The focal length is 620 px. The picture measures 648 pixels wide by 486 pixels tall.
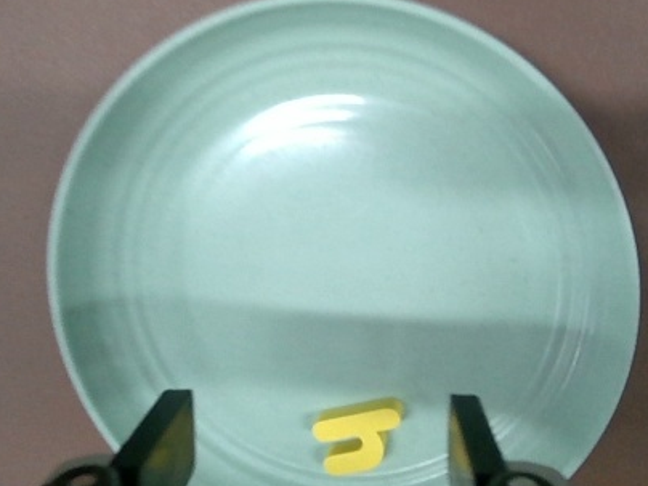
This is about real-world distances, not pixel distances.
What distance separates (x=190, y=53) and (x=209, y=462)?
0.15 m

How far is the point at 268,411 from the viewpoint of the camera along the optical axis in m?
0.25

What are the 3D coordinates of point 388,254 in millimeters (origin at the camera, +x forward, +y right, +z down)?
(224, 24, 4)

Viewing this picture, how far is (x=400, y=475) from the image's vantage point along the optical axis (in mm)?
238

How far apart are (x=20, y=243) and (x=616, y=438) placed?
0.800 feet

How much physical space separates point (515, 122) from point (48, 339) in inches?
8.03

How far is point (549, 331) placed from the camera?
214mm

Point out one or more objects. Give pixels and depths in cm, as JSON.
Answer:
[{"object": "green plate", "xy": [323, 214], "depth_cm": 22.5}]

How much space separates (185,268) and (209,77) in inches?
2.86

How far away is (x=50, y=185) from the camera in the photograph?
0.817 feet

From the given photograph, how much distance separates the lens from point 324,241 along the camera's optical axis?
0.747 ft

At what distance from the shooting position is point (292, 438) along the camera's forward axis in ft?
0.81

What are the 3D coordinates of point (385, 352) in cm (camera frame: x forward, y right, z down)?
(23.2, 2.3, 4.0)

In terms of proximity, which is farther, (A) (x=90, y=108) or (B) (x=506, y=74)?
(A) (x=90, y=108)

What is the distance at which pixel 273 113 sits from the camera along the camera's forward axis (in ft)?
0.72

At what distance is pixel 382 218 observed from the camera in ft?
0.73

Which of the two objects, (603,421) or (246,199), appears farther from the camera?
(246,199)

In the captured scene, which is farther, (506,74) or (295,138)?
(295,138)
